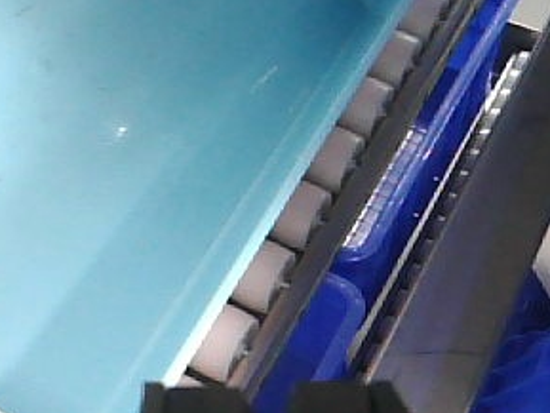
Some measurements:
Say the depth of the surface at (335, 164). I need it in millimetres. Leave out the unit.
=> 436
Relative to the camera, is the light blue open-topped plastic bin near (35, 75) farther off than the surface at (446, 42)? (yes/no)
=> No
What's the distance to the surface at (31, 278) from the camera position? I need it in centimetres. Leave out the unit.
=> 38
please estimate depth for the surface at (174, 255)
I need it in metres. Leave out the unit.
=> 0.40
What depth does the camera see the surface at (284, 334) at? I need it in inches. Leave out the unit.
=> 16
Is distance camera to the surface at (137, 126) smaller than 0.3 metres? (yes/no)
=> No
